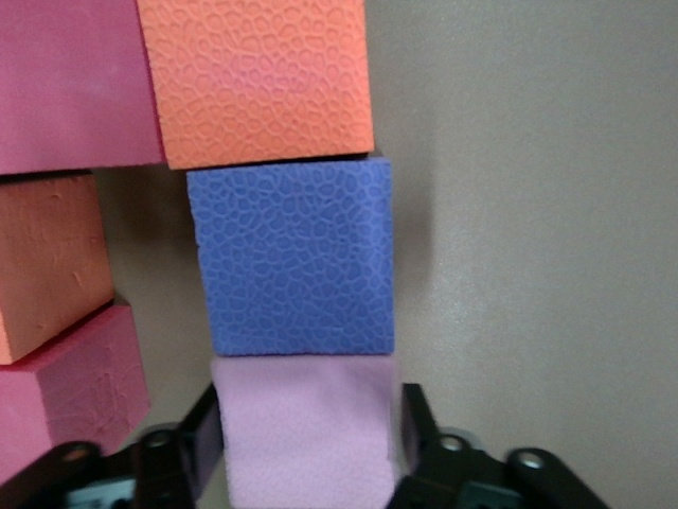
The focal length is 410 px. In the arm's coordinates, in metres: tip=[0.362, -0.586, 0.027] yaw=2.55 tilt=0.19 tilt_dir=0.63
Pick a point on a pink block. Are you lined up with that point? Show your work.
Pink block: pixel (306, 434)
Going straight down, the gripper lands at: (316, 414)
Offset right in the picture ≈ 0.001 m
Offset up in the picture ≈ 0.011 m (as if seen from straight overhead; perspective puts the point's pixel below the landing spot)
Picture right, in the arm's axes = (cos(yaw), sin(yaw)) = (cos(2.55), sin(2.55)) = (-0.830, 0.558)
Picture up, in the arm's axes = (-sin(yaw), cos(yaw)) = (-0.558, -0.830)
Move = offset right × picture right + offset up × picture up = 0.001 × (-0.830, 0.558) + 0.011 × (-0.558, -0.830) = (-0.007, -0.009) m
New position = tip + move = (0.362, -0.586) + (-0.007, -0.009) = (0.355, -0.595) m
Length of the move = √((-0.007)² + (-0.009)²) = 0.011 m
Lined up (within 0.02 m)? 0.011 < 0.02, so yes
